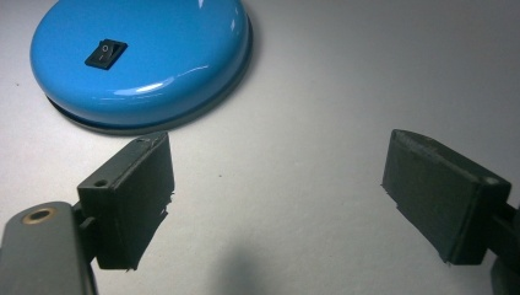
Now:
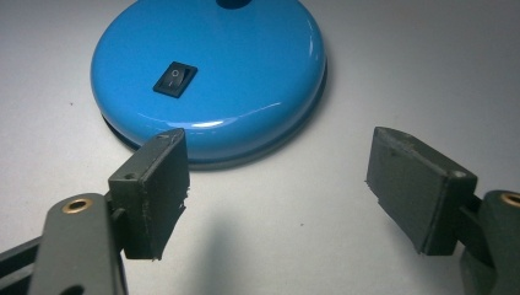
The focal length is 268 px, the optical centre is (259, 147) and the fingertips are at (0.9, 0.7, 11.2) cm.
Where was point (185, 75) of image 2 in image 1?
[115, 50]
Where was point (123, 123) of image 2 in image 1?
[61, 97]
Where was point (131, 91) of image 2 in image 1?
[66, 67]
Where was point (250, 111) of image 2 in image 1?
[176, 75]
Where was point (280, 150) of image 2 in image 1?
[212, 111]
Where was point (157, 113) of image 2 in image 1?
[90, 84]
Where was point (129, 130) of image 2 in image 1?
[67, 102]
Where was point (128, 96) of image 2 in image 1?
[63, 72]
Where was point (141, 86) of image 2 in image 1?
[74, 62]
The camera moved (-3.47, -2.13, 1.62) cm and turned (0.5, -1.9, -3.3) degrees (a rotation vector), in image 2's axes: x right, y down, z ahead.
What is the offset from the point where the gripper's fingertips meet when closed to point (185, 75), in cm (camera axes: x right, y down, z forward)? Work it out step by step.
Same point in image 1: (115, 50)
Lens distortion: small
Corrected for the turn = (115, 50) rotated by (-0.5, 1.9, 3.3) degrees = (132, 47)
Parallax in x = 132 − 185 = -53 px
Pixels from centre = 132 − 259 = -127 px
Depth = (focal length × move right − pixels from centre × move ahead) / parallax = (268 × (-3.47) − (-127) × 1.62) / (-53) = (-929.96 − (-205.74)) / (-53) = -724.22 / (-53) = 13.7 cm
Right of the camera = (x − centre x) × depth / focal length = (185 − 259) × 13.7 / 268 = -3.8 cm
Down from the camera = (y − centre y) × depth / focal length = (75 − 147) × 13.7 / 268 = -3.7 cm
From the fingertips = (right, down, depth) − fingertips = (-3.8, -3.7, 13.7) − (0.9, 0.7, 11.2) = (-4.7, -4.4, 2.5) cm
Between the fingers? no
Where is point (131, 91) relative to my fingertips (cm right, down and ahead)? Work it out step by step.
Same point in image 1: (66, 67)
Lens distortion: small
Corrected for the turn = (66, 67) rotated by (-0.5, 1.9, 3.3) degrees = (84, 61)
Parallax in x = 84 − 131 = -47 px
Pixels from centre = 84 − 259 = -175 px
Depth = (focal length × move right − pixels from centre × move ahead) / parallax = (268 × (-3.47) − (-175) × 1.62) / (-47) = (-929.96 − (-283.5)) / (-47) = -646.46 / (-47) = 13.8 cm
Right of the camera = (x − centre x) × depth / focal length = (131 − 259) × 13.8 / 268 = -6.6 cm
Down from the camera = (y − centre y) × depth / focal length = (91 − 147) × 13.8 / 268 = -2.9 cm
From the fingertips = (right, down, depth) − fingertips = (-6.6, -2.9, 13.8) − (0.9, 0.7, 11.2) = (-7.5, -3.6, 2.6) cm
Between the fingers? no
